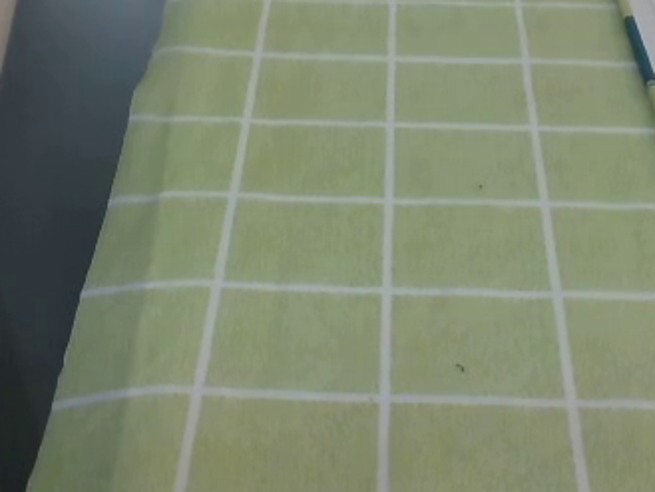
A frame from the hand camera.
Quick sanity check: point x=100, y=483 more than 60 cm out from the camera? Write 1 for yes and 0 for no. -> 0
What's the depth to point x=40, y=255 (cm)? -> approx. 77 cm
If I'm looking through this camera, how far away is point x=624, y=469 (cm)? -> approx. 30 cm
depth from camera for point x=395, y=315
(Unit: cm) -> approx. 34 cm
Please report how much more distance separates the camera from point x=592, y=200 than from point x=610, y=375. (Unit: cm) -> approx. 6 cm
If you stretched a string from point x=395, y=315 straight to point x=624, y=469, how long would it be (cm)? -> approx. 8 cm
